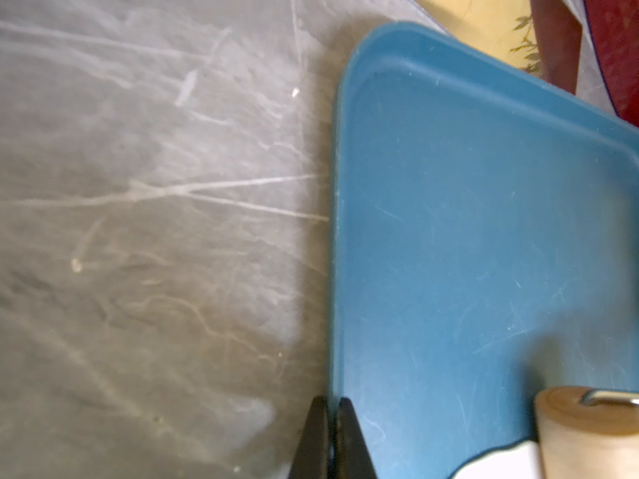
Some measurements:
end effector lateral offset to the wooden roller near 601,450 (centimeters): 11 to the right
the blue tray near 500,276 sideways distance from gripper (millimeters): 81 to the right
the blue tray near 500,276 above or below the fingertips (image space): above
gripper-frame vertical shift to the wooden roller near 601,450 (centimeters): 3 down
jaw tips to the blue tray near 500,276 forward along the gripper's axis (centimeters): 5
